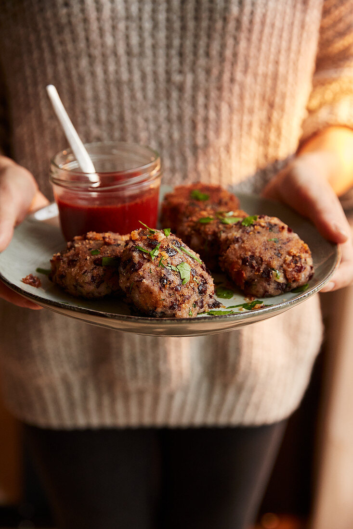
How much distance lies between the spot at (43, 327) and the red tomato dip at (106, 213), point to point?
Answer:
About 5.4 inches apart.
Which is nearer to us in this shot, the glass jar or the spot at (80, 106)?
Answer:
The glass jar, it seems.
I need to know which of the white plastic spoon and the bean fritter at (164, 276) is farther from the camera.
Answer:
The white plastic spoon, by depth.
